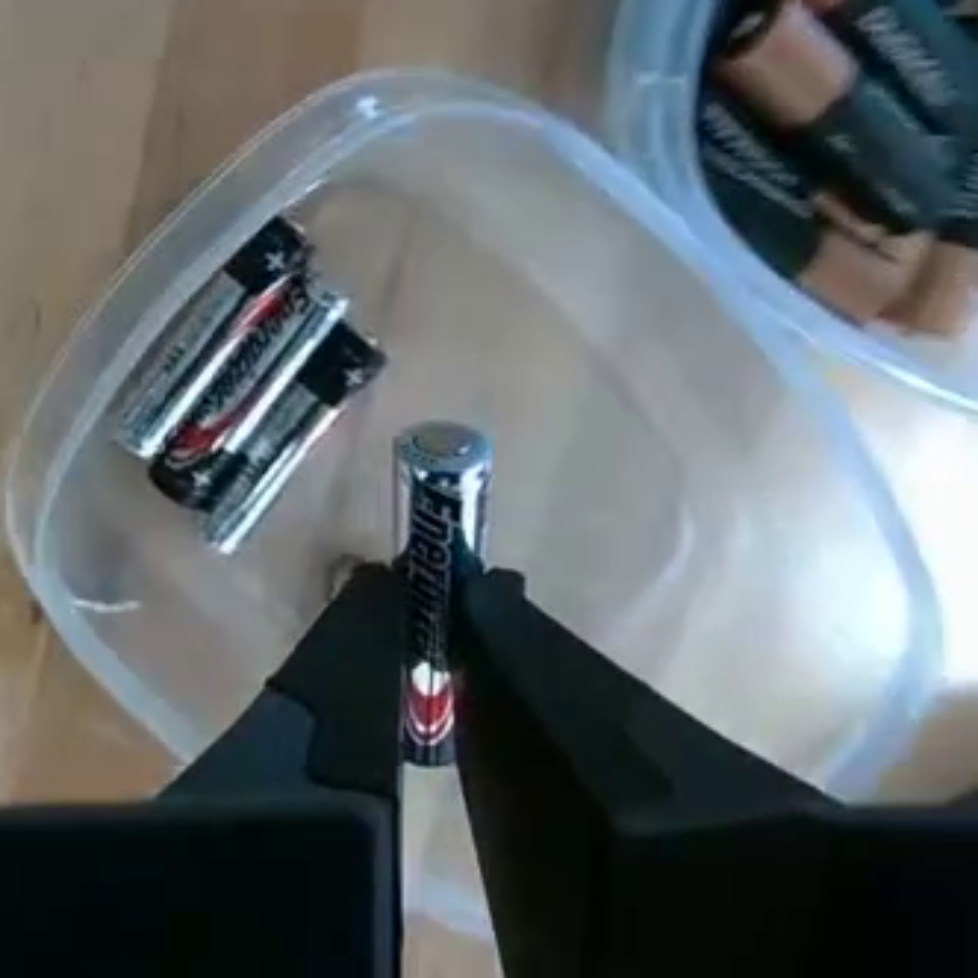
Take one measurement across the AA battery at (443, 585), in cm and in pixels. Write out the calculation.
Physical span ≈ 3.6 cm
Endpoints: (443, 422), (443, 764)
Apparent span = 764 − 422 = 342 px
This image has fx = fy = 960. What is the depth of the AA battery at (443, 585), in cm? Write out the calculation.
Depth = focal length × physical span ÷ apparent span = 960 × 3.6 ÷ 342 = 10.1 cm
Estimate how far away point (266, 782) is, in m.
0.06
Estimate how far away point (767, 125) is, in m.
0.15
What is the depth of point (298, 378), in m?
0.15
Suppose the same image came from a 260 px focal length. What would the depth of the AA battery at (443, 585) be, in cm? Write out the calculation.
Depth = focal length × physical span ÷ apparent span = 260 × 3.6 ÷ 342 = 2.7 cm
